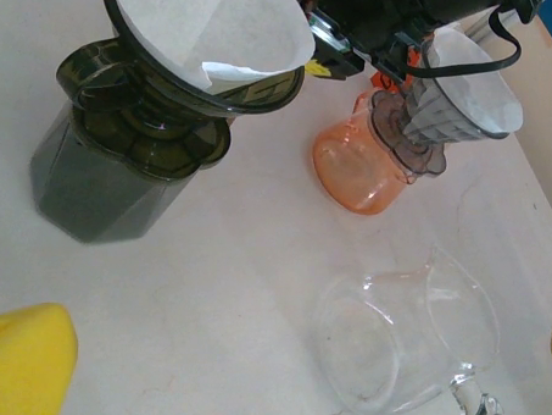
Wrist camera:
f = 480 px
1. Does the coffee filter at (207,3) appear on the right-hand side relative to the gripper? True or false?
false
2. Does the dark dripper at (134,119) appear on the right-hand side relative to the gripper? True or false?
false
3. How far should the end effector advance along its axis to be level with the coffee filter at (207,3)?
About 18.8 cm along the axis.
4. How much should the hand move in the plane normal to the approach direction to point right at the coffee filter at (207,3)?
Shift 5.4 cm left and 3.2 cm up.
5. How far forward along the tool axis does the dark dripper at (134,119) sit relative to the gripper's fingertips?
16.9 cm forward.
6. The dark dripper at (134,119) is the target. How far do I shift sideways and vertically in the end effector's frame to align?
It's 9.5 cm left and 2.6 cm down in the gripper's frame.
